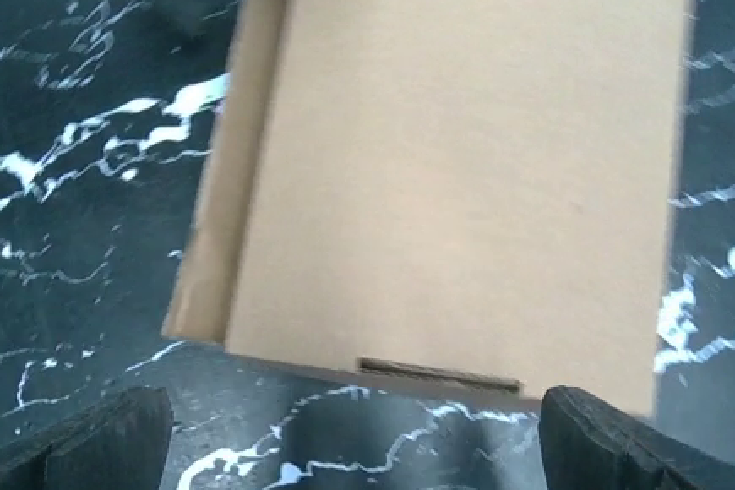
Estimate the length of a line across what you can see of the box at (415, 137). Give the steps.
Physical size ≈ 14.3 cm
Edge pixels: (220, 117), (674, 164)
Size in the image = √((674 - 220)² + (164 - 117)²) = 456 px
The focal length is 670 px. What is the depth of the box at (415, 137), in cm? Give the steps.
Distance = focal length × physical size / size in the image = 670 × 14.3 / 456 = 21.0 cm
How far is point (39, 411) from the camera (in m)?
0.230
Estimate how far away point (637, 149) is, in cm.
20.6
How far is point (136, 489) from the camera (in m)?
0.128
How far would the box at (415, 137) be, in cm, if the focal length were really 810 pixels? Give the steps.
Distance = focal length × physical size / size in the image = 810 × 14.3 / 456 = 25.4 cm
